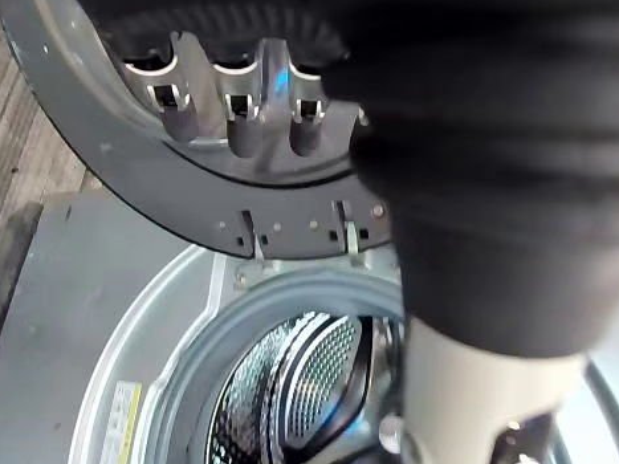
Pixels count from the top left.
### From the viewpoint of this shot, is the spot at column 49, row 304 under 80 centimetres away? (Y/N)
Y

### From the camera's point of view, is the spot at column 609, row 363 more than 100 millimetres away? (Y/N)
Y

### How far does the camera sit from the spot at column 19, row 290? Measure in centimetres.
48.5 centimetres

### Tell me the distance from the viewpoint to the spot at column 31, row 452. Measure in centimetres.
39.5 centimetres

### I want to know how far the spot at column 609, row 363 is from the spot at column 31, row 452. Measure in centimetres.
50.2 centimetres

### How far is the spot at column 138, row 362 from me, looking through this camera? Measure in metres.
0.385 metres

